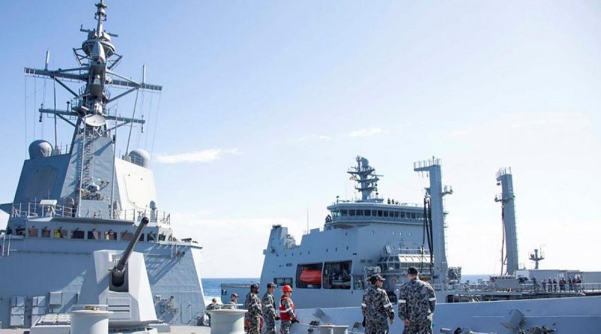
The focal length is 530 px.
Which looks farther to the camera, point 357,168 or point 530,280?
point 357,168

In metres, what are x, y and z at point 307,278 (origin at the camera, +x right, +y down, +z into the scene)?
(0.50, 7.77, 36.56)

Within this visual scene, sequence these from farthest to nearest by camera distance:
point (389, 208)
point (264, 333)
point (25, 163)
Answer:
point (389, 208) → point (25, 163) → point (264, 333)

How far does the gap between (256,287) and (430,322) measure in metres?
3.94

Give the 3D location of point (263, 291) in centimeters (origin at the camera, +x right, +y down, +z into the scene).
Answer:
(-287, 962, 4062)

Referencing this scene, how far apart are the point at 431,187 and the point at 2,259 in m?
19.0

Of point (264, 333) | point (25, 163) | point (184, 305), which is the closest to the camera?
point (264, 333)

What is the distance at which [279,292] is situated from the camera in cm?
4031

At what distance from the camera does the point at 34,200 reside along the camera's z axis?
75.0 ft

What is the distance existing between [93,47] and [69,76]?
1852 mm

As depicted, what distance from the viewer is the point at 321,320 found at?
15672 mm

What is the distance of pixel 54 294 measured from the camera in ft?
60.5

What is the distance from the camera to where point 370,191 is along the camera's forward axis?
41000 mm

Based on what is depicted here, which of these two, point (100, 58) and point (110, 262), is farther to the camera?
point (100, 58)

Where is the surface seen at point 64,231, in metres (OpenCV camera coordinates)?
(-8.88, 2.44, 19.86)

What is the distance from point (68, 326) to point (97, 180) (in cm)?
1380

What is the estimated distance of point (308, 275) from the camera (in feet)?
120

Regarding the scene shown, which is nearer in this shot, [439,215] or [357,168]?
[439,215]

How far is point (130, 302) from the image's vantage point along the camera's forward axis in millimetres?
10297

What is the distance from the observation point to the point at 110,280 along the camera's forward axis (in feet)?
34.9

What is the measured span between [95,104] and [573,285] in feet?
75.7

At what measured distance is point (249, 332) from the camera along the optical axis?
1044 centimetres

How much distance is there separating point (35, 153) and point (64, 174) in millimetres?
2990
